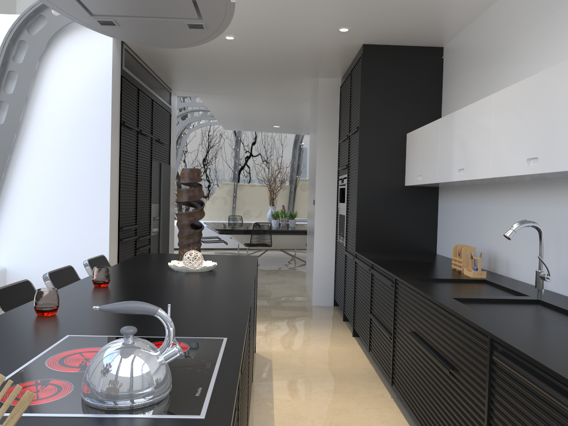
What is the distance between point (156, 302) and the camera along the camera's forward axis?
2.32 metres

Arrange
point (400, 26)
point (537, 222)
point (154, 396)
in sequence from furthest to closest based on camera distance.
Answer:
point (400, 26) → point (537, 222) → point (154, 396)

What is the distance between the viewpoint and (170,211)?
7.30 meters

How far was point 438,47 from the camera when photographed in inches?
191

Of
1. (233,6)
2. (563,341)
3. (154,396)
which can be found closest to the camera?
(154,396)

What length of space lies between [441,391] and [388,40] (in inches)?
134

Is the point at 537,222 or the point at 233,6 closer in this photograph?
the point at 233,6

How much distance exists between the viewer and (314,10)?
13.2ft

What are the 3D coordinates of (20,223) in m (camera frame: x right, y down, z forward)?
(-2.52, 0.10, 4.71)

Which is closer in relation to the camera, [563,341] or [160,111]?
[563,341]

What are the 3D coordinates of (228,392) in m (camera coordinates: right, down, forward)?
(-0.14, 0.46, 1.26)

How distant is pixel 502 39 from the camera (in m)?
3.62

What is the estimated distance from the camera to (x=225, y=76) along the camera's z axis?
6.30 m

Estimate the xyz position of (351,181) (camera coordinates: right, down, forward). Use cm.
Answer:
(72, -33, 521)

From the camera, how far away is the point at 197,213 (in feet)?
26.5

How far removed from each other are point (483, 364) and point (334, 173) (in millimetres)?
4414

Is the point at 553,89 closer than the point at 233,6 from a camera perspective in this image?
No

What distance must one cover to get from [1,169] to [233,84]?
318 cm

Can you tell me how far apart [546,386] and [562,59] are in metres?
2.13

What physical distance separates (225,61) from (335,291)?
3.08m

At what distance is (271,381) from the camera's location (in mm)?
3658

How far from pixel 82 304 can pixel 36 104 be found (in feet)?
10.4

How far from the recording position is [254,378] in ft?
12.2
